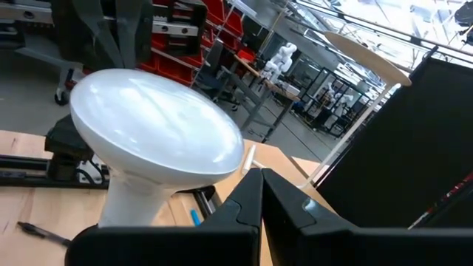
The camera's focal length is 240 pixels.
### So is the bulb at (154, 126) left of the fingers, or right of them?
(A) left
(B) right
A

